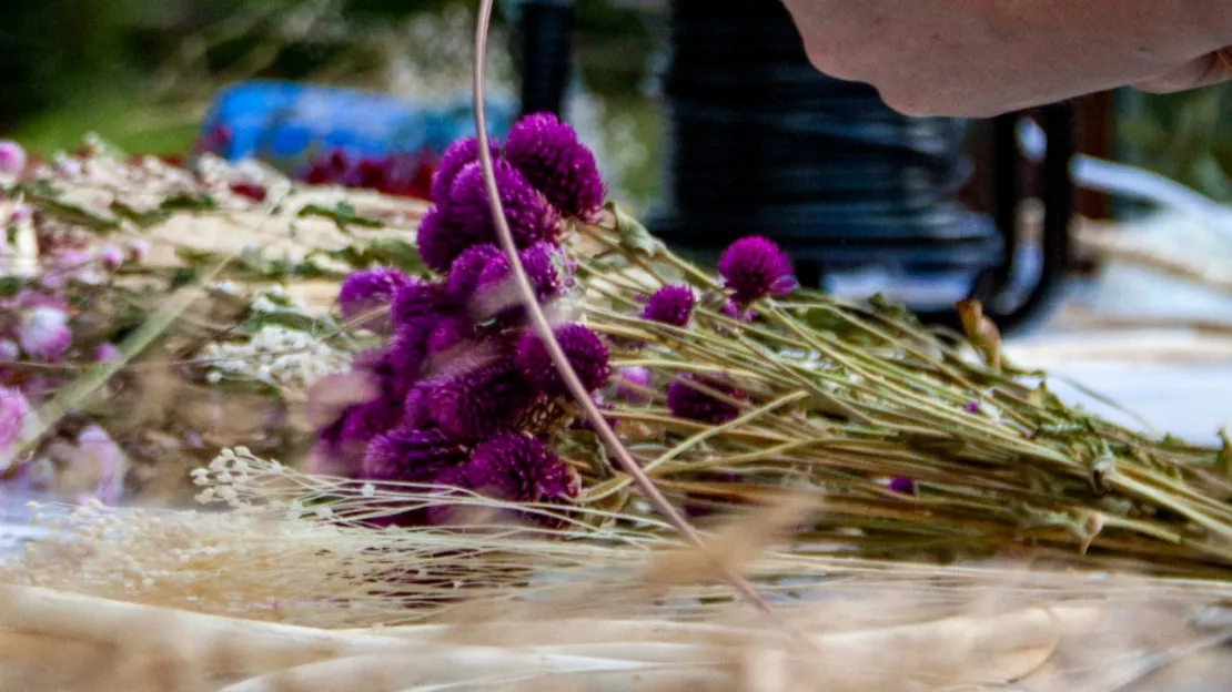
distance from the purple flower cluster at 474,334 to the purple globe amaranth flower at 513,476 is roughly 3.7 cm
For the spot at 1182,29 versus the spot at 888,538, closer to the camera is the spot at 1182,29.
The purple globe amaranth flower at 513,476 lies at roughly 38.3 cm from the camera.
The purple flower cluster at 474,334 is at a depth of 40.1 cm.
